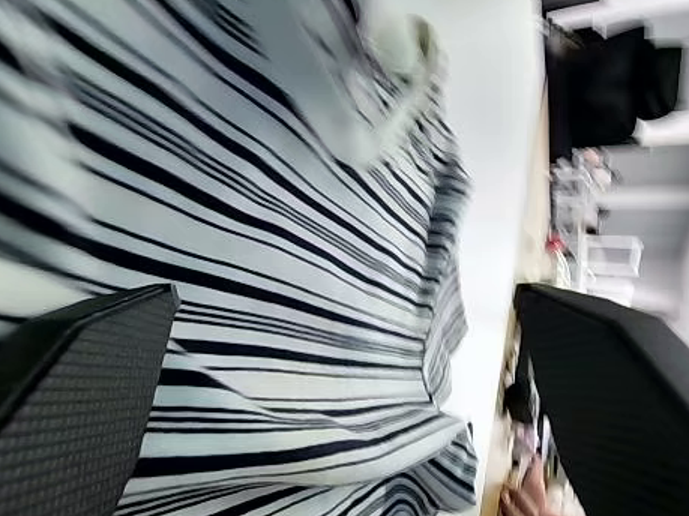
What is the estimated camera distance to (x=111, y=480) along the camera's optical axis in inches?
3.01

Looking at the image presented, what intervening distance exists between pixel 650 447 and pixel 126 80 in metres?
0.125

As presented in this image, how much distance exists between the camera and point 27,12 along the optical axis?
9.2cm

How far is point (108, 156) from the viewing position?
10.6 cm

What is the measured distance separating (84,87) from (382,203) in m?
0.141

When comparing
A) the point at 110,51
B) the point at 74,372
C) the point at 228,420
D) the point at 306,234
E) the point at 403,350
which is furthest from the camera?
the point at 403,350

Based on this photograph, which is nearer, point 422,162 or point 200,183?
point 200,183

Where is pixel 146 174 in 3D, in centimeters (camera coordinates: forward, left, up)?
(11.4, 4.9, 2.1)

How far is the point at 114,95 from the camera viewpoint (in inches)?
4.23

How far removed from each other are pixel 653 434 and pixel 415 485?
23.9 cm

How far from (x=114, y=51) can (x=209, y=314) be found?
6.9 centimetres

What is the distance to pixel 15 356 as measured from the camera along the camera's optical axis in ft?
0.210

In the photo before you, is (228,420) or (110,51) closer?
(110,51)

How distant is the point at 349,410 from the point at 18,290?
0.138 meters

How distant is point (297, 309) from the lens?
0.543 ft

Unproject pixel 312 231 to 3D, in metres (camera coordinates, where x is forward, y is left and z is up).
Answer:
(0.172, 0.012, 0.010)

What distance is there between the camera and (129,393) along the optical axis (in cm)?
8.1

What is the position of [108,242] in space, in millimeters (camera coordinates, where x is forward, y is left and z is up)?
(106, 54, 4)

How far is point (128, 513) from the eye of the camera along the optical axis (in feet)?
0.351

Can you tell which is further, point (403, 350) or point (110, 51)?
point (403, 350)

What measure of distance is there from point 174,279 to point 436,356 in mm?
212

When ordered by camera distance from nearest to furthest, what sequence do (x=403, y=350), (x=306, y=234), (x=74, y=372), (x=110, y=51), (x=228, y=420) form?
(x=74, y=372)
(x=110, y=51)
(x=228, y=420)
(x=306, y=234)
(x=403, y=350)

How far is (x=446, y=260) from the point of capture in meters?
0.312
